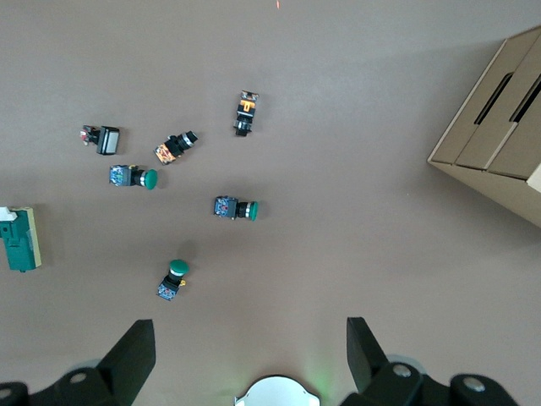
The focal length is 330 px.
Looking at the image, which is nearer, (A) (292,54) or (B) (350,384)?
(A) (292,54)

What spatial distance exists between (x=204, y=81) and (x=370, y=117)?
0.31 m

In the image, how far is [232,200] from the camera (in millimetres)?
606

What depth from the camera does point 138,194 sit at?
2.064 feet

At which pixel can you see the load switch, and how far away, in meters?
(19, 239), 0.613 meters

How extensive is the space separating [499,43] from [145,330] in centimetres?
70.0

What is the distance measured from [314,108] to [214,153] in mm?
200

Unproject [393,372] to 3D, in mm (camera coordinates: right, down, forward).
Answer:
(39, 54, 103)

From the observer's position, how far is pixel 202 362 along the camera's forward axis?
0.71m

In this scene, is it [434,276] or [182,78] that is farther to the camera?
[434,276]

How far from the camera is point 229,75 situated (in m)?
0.58

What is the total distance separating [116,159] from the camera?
61.4 centimetres

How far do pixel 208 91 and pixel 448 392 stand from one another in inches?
22.73

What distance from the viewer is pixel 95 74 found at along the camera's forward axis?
0.58 m

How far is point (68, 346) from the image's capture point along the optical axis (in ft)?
2.31

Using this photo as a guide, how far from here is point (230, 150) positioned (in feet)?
2.00

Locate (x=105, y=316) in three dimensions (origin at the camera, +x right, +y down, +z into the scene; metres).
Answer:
(-0.355, 0.238, 0.688)

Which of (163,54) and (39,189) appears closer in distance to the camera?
(163,54)
